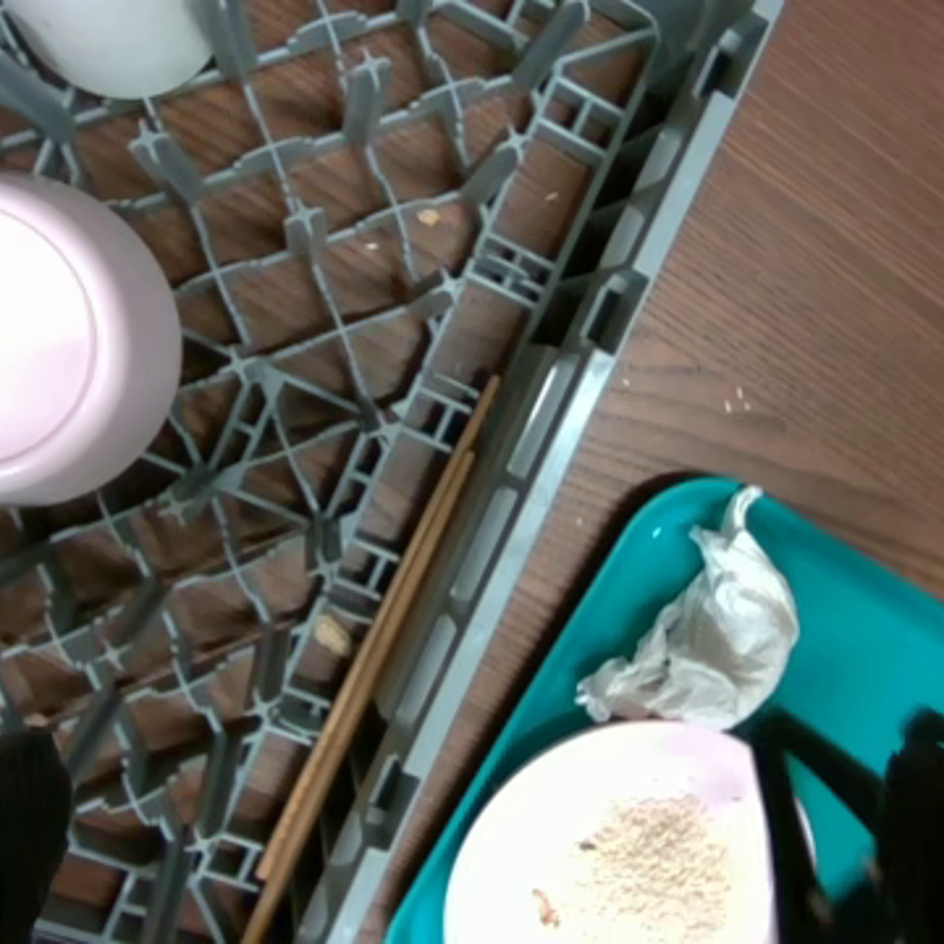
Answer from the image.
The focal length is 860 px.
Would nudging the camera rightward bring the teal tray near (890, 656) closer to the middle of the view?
yes
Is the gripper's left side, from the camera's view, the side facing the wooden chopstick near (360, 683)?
yes
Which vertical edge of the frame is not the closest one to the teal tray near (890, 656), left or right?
left
